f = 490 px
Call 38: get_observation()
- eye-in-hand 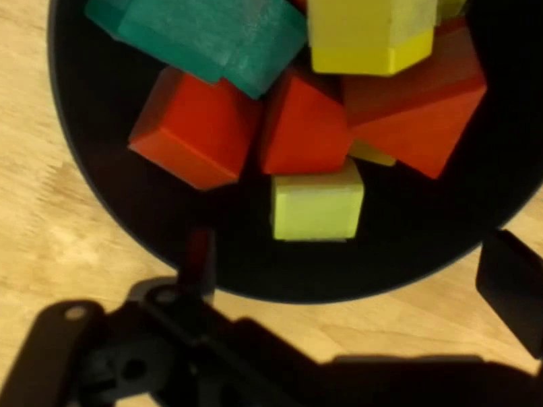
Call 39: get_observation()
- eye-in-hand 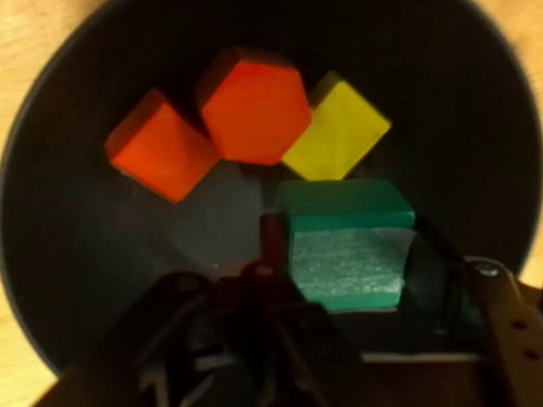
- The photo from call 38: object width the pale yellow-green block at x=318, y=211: 3.5 centimetres
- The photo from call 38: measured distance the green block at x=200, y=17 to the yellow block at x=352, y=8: 4.9 centimetres
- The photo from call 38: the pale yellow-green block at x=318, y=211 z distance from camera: 19.3 centimetres
